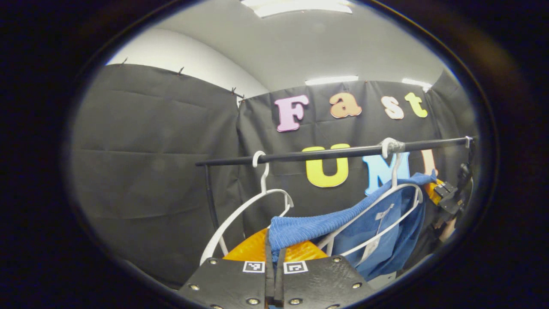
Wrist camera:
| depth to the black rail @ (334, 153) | 22.1cm |
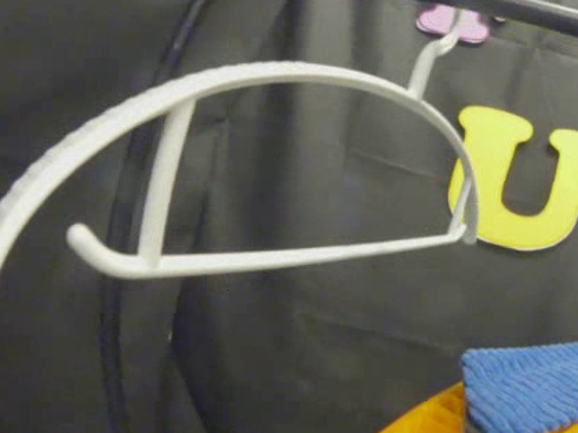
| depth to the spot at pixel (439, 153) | 88.8cm |
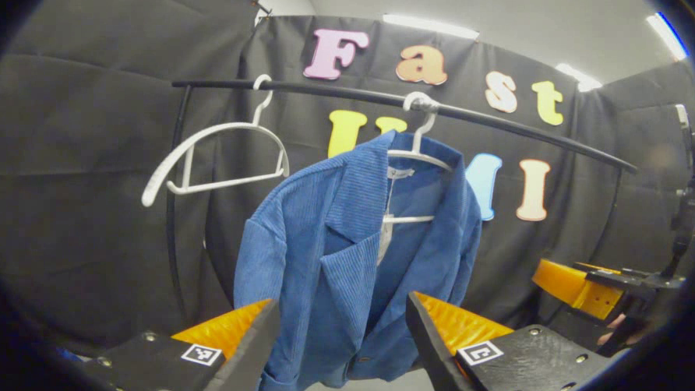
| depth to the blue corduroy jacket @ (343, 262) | 26.3cm |
